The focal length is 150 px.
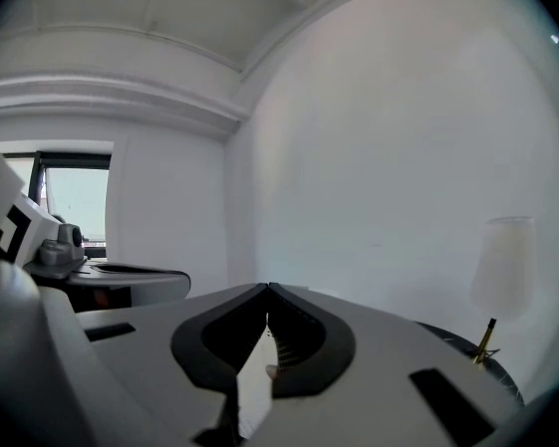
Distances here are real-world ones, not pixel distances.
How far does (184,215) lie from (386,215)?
140.9 centimetres

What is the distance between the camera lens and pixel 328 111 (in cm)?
60.1

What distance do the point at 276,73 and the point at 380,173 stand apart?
1.070 metres

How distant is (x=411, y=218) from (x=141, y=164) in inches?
68.01

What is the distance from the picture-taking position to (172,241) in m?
1.115

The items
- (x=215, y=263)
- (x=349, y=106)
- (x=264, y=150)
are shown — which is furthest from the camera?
(x=215, y=263)

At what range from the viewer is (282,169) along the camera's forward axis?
2.778ft

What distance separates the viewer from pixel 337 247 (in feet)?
2.090

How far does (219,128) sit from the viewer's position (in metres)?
1.173

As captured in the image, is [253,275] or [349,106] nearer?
[349,106]

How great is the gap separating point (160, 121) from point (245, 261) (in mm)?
1429

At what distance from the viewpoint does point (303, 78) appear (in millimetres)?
667

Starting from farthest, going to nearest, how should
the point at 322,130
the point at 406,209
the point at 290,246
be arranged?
1. the point at 290,246
2. the point at 322,130
3. the point at 406,209

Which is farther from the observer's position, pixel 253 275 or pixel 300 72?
pixel 253 275

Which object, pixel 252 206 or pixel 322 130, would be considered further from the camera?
pixel 252 206

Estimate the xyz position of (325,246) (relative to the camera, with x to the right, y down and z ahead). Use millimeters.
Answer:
(211, 107, 681)

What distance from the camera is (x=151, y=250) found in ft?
3.266

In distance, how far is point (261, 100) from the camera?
953 millimetres

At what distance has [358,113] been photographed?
19.98 inches

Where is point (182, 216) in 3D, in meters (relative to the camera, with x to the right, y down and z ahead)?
(-0.847, -0.051, 1.176)

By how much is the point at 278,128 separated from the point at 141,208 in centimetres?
121.3

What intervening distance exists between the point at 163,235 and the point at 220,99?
3.893 feet

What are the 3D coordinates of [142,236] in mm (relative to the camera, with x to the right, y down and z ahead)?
(-1090, 125, 949)
